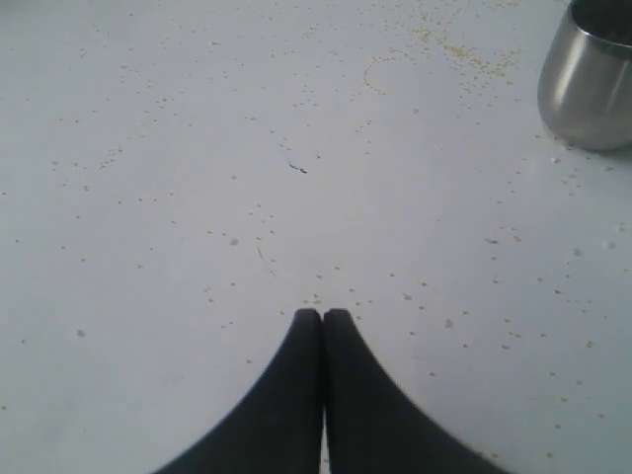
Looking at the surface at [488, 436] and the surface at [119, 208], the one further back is the surface at [119, 208].
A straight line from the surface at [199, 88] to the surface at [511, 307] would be 11.1 inches long.
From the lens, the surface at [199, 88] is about 15.3 inches away.
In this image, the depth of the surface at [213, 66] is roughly 16.0 inches.
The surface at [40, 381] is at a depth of 9.5 inches.
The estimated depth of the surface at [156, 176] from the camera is 12.9 inches.
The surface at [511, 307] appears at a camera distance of 9.6 inches.
